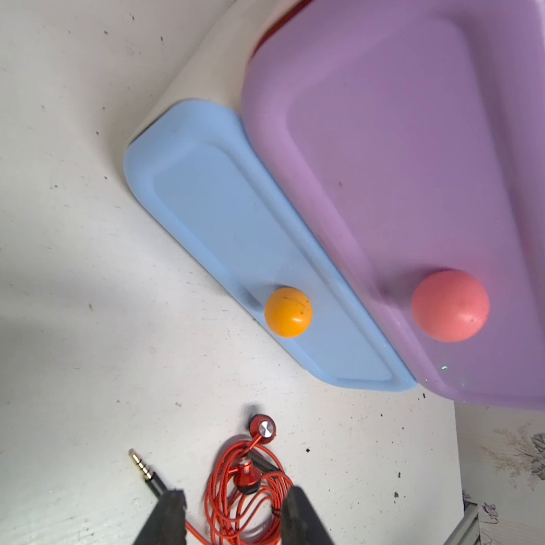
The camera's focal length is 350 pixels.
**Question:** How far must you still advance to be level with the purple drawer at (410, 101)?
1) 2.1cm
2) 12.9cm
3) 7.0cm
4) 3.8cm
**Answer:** 4) 3.8cm

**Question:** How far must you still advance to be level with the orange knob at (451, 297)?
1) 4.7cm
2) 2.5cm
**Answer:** 1) 4.7cm

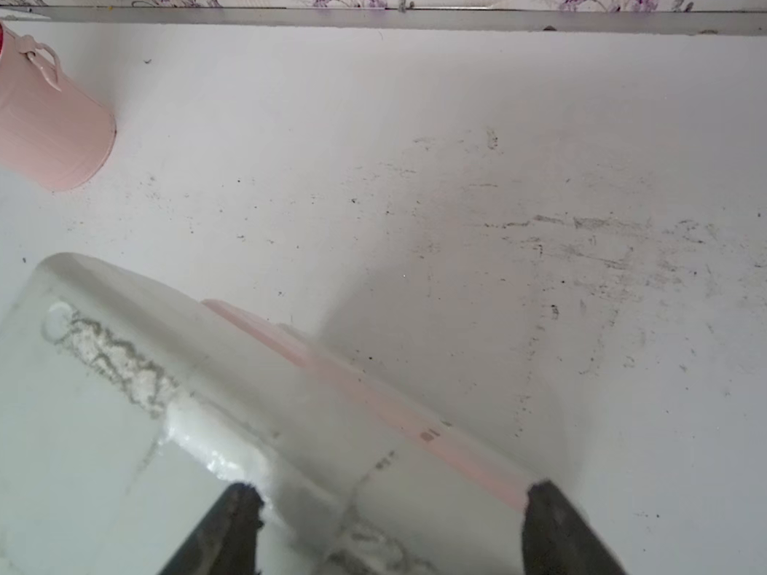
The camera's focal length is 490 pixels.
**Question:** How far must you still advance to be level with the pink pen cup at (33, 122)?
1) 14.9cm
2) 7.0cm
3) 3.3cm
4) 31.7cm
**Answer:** 4) 31.7cm

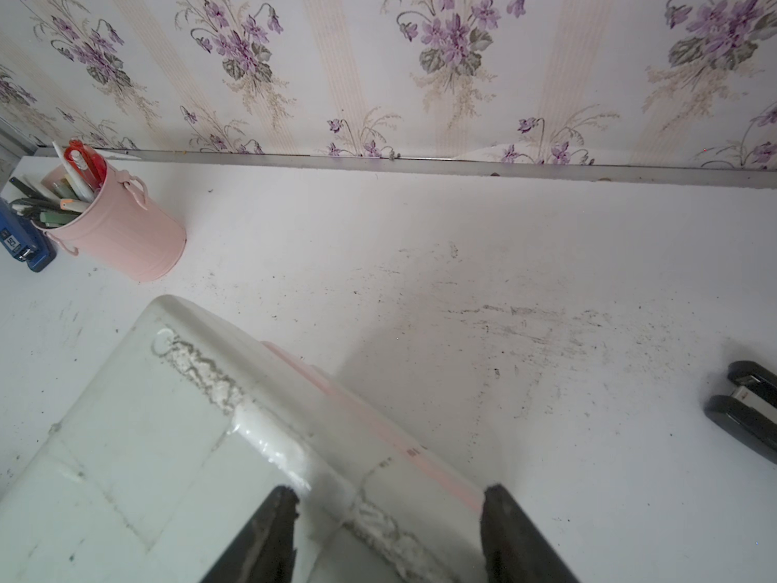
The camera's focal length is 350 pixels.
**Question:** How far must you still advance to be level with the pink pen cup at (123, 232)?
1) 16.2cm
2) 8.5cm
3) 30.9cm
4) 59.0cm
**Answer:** 3) 30.9cm

